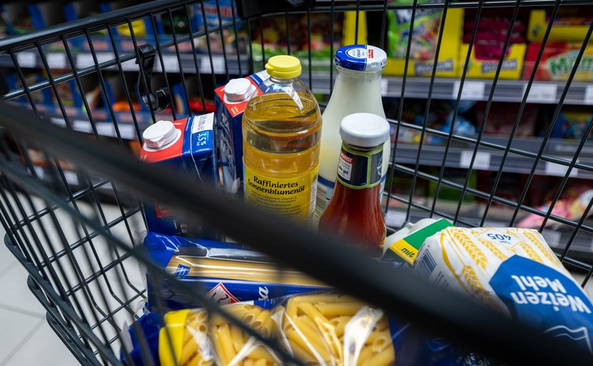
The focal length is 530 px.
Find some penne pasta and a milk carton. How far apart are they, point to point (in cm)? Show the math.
Penne pasta: at (324, 298), depth: about 42.1 cm
Milk carton: at (183, 157), depth: about 48.1 cm
Difference across the image: about 17.1 cm
Depth difference = 48.1 - 42.1 = 6.0 cm
Distance = sqrt(difference across the image^2 + depth difference^2) = sqrt(17.1^2 + 6.0^2) = 18.1 cm
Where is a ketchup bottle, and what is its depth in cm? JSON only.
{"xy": [358, 183], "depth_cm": 43.0}
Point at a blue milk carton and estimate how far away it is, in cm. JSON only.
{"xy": [231, 127], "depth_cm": 51.0}
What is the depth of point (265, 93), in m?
0.502
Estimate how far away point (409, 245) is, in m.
0.528
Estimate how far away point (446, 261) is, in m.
0.431
